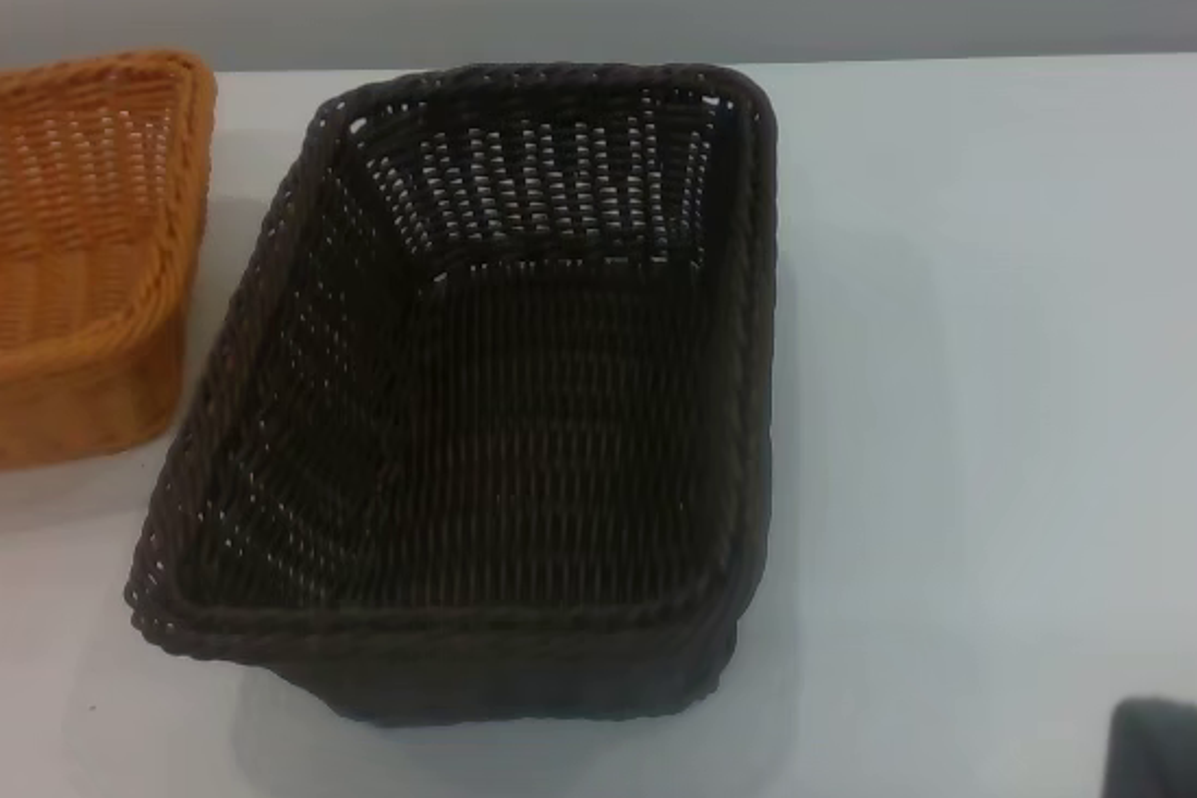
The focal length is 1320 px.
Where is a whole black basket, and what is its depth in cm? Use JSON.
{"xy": [493, 404], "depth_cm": 54.7}
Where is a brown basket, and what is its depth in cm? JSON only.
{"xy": [81, 230], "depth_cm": 61.3}
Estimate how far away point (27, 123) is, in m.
0.59
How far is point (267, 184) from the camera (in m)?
0.66
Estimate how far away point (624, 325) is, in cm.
57.4
